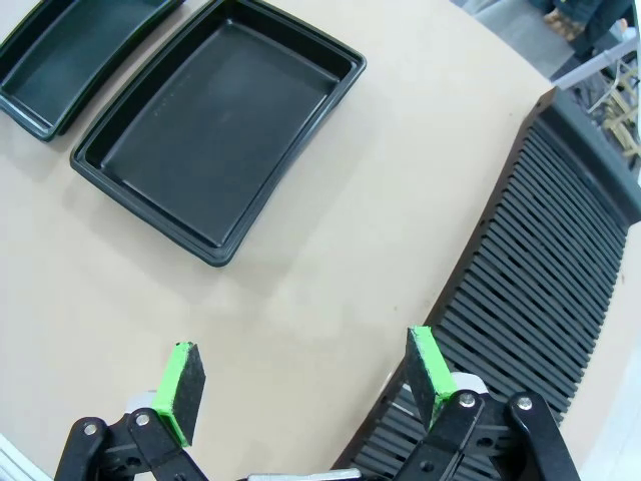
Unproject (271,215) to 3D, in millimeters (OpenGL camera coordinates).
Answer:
(-35, 24, -253)

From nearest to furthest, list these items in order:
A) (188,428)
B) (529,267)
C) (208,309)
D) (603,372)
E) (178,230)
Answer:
(188,428) < (178,230) < (208,309) < (529,267) < (603,372)

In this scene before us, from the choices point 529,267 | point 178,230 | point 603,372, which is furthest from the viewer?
point 603,372

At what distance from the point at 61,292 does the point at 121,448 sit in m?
0.197

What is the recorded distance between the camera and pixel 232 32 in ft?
0.856

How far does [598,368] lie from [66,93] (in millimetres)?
580

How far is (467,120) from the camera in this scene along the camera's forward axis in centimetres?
29.6

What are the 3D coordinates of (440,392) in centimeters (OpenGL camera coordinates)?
(3.5, -4.3, -9.9)

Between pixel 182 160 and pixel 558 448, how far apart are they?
262 mm

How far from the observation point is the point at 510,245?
26.8 cm

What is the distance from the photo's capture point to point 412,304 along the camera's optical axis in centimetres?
26.5

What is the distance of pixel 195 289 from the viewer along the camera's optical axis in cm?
23.7

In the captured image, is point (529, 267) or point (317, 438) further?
point (529, 267)

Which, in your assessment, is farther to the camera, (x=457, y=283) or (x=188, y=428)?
(x=457, y=283)

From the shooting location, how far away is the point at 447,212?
0.919 ft

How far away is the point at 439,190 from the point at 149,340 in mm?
247

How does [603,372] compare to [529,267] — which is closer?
[529,267]

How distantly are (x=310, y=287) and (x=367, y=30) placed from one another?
234 millimetres

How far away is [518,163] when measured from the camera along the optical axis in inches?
11.01

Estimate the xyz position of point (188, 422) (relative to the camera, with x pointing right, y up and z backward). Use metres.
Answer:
(-0.042, -0.054, -0.100)

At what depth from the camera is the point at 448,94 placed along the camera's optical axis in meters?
0.296

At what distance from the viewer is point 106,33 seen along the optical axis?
0.789 ft

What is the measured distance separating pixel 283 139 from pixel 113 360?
0.665 feet
